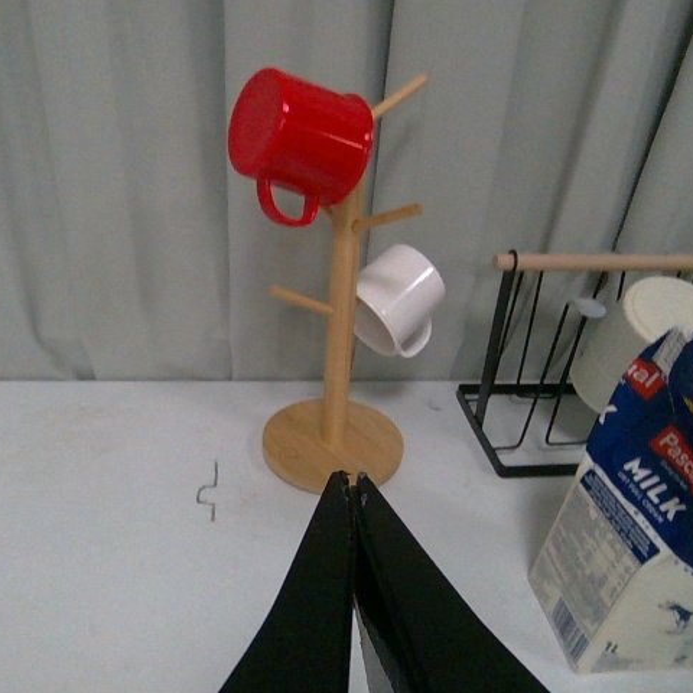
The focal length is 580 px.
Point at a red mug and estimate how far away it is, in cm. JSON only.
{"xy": [301, 137], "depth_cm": 34.1}
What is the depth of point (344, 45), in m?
0.425
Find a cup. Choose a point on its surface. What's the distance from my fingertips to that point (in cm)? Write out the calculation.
Where the fingertips would meet: pixel (336, 476), depth: about 10.2 cm
Cup: pixel (399, 288), depth: about 45.3 cm
Forward = object depth - fingertip depth = 45.3 - 10.2 = 35.1 cm
Right of the fingertips: about 8.0 cm
Down from the fingertips: about -7.4 cm
Straight-line distance = sqrt(forward^2 + right^2 + down^2) = sqrt(35.1^2 + 8.0^2 + (-7.4)^2) = 36.8 cm
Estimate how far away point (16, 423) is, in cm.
55.5
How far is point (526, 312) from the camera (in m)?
0.543
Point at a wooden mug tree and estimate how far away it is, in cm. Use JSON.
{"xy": [316, 439], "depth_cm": 51.6}
